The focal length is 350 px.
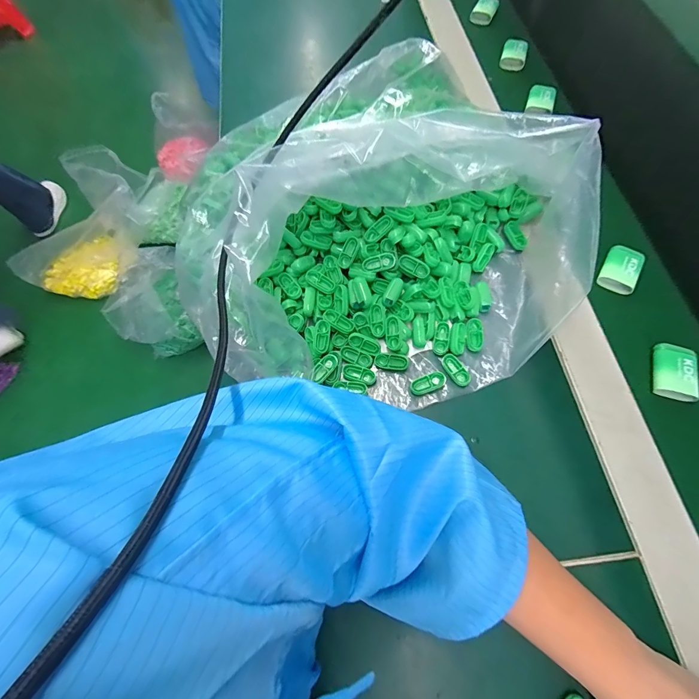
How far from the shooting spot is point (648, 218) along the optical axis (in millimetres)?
679

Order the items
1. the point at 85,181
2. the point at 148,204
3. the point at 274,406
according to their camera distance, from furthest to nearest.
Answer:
1. the point at 148,204
2. the point at 85,181
3. the point at 274,406

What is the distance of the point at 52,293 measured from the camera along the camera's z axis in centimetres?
127.7

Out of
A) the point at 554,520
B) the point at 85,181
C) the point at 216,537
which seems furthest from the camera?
the point at 85,181

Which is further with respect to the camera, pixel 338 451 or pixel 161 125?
pixel 161 125

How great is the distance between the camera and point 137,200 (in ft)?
3.910

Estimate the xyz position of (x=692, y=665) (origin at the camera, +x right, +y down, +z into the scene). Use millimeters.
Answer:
(250, 230, 256)

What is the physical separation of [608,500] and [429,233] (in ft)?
0.971

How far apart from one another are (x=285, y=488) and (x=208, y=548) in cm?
4.7

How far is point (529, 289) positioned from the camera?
0.365 m

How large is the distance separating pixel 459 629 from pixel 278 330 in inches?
10.91

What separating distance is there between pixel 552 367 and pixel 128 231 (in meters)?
1.459

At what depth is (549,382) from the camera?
1.149 ft

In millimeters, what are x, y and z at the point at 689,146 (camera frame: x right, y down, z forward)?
(587, -350, 605)

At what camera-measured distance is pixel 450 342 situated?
1.152 ft

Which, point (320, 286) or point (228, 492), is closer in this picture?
point (228, 492)

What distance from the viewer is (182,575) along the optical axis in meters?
0.124

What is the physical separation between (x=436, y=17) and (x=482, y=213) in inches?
17.38

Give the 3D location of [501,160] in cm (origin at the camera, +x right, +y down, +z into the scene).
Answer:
(13.1, -16.3, 30.3)

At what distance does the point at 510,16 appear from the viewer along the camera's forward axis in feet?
1.911

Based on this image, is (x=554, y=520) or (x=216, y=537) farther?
(x=554, y=520)

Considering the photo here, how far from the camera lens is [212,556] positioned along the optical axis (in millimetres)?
133

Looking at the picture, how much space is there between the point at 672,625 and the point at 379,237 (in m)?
0.401
